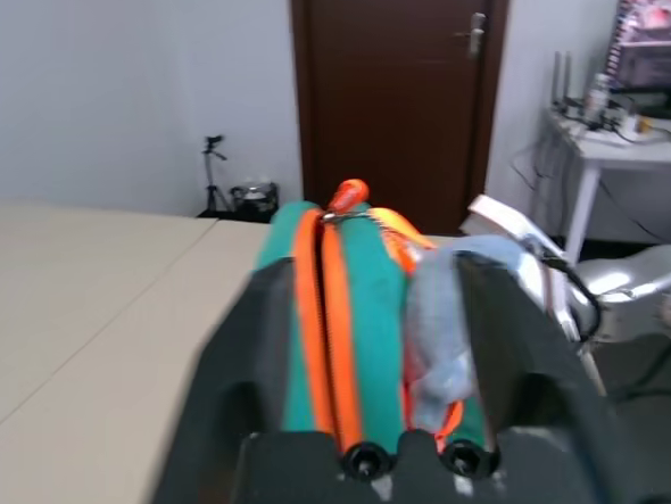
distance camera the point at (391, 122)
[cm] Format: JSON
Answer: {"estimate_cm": 204.7}
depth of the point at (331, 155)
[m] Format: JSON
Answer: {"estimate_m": 2.200}
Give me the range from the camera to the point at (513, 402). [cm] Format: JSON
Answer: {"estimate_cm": 7.9}
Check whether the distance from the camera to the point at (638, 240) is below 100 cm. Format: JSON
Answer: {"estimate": false}
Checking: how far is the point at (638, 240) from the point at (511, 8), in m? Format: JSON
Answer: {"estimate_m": 1.208}
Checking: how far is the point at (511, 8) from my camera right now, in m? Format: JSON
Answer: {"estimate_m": 1.734}
